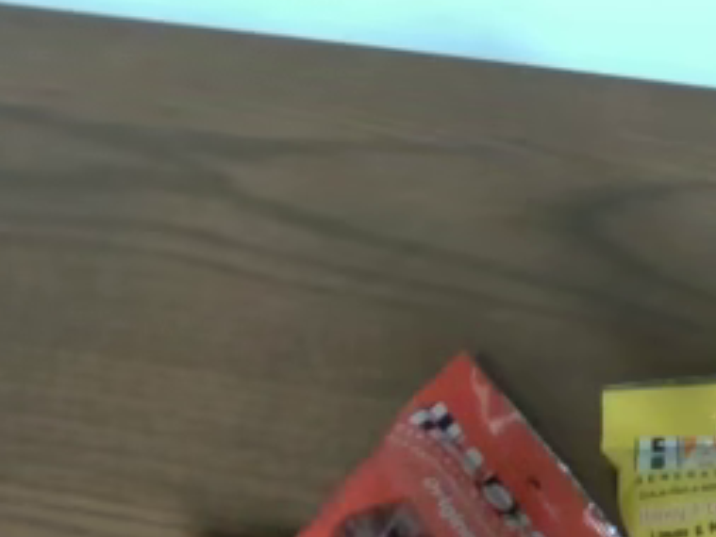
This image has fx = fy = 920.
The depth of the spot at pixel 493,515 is 33 centimetres.
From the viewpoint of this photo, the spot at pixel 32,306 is 45 centimetres away.
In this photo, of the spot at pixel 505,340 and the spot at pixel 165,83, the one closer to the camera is the spot at pixel 505,340.
